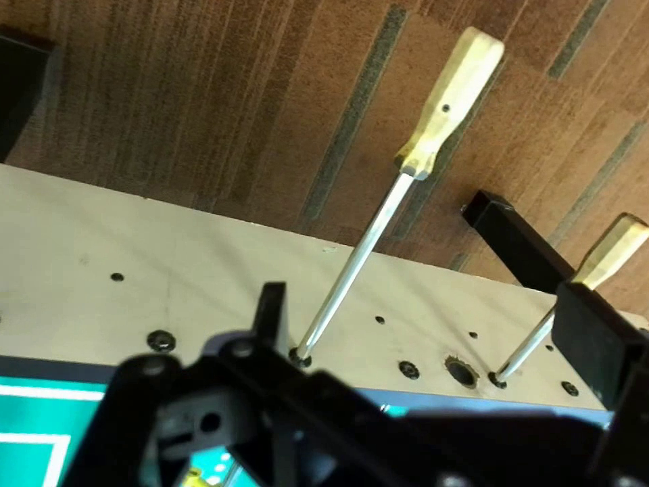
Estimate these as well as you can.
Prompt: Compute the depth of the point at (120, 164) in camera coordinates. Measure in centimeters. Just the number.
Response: 120.9

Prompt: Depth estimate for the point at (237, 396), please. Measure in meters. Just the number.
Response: 0.109

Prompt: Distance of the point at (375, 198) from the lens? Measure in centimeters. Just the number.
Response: 145.8

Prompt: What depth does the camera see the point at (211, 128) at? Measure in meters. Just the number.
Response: 1.215

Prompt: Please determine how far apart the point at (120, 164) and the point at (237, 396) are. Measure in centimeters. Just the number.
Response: 122.1

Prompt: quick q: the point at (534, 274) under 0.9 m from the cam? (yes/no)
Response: No

